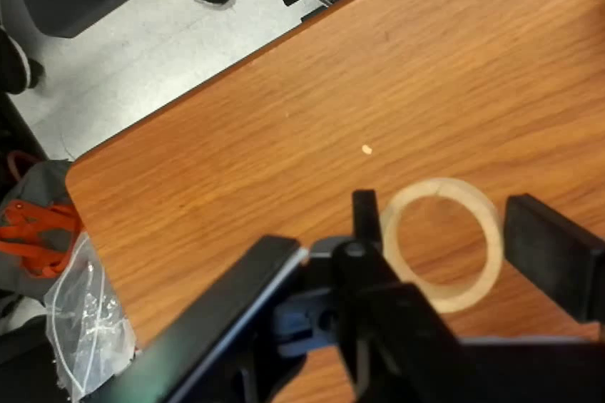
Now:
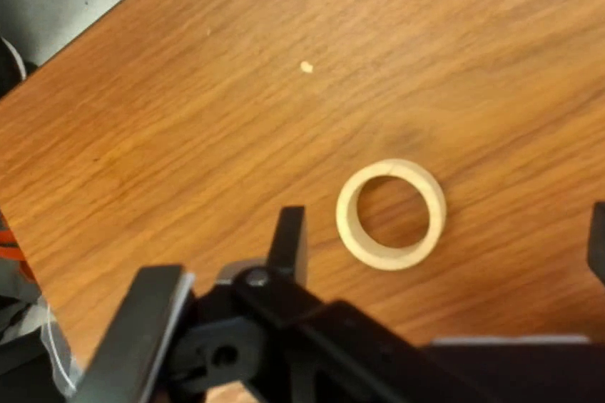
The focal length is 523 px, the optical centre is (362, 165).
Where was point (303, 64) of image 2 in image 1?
[364, 147]
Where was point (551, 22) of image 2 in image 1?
[558, 135]
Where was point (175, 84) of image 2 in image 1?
[256, 152]
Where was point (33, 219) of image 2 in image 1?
[120, 250]
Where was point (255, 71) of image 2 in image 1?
[324, 148]
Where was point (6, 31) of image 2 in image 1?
[9, 28]
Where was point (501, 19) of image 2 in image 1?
[521, 129]
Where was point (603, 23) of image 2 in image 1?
[595, 140]
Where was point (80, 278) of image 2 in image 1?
[159, 300]
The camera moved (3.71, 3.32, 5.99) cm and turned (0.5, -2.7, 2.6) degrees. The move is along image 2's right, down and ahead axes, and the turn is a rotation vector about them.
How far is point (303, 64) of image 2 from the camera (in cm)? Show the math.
In image 1: (364, 147)
Lens distortion: small
With the camera's turn undone = (364, 147) rotated by (-0.5, 2.7, -2.6) degrees = (388, 151)
Shift in y = 151 - 64 = 87 px
Pixels from centre = 151 - 165 = -14 px
Depth = (focal length * move down - pixels from centre * move ahead) / shift = (523 * 3.32 - (-14) * 5.99) / 87 = (1736.36 - (-83.86)) / 87 = 1820.22 / 87 = 20.9 cm
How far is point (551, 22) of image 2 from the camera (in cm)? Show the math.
In image 1: (558, 135)
Lens distortion: small
With the camera's turn undone = (558, 135) rotated by (-0.5, 2.7, -2.6) degrees = (585, 129)
Shift in y = 129 - 22 = 107 px
Pixels from centre = 129 - 165 = -36 px
Depth = (focal length * move down - pixels from centre * move ahead) / shift = (523 * 3.32 - (-36) * 5.99) / 107 = (1736.36 - (-215.64)) / 107 = 1952 / 107 = 18.2 cm
